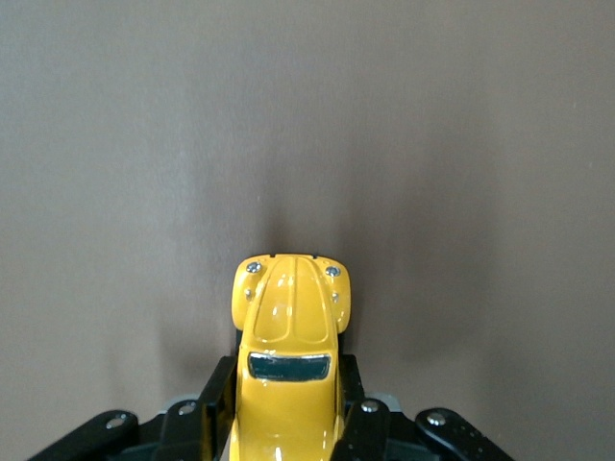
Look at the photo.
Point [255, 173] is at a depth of 0.159 meters.
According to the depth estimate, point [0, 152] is 0.153 meters from the camera.
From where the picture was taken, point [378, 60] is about 0.159 meters away.
